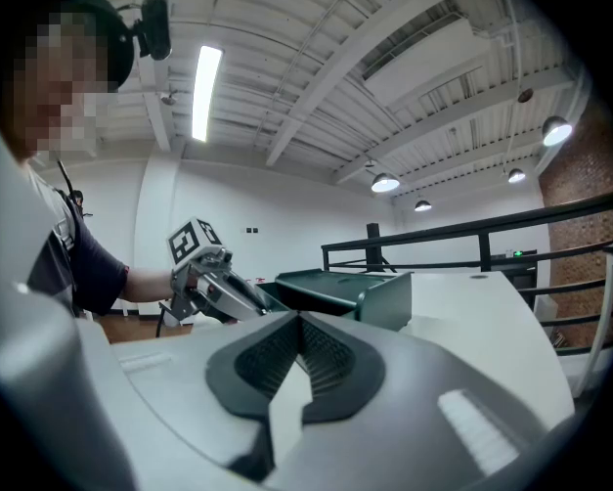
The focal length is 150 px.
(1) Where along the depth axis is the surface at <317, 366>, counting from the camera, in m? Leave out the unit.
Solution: 0.085
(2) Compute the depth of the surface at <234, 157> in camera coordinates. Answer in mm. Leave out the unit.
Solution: 2460
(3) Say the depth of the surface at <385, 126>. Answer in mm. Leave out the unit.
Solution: 2037
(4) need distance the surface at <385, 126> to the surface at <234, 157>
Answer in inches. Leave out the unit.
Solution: 114.3
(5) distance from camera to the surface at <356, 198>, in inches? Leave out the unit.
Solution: 147.8
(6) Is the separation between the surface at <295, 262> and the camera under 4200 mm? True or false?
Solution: true
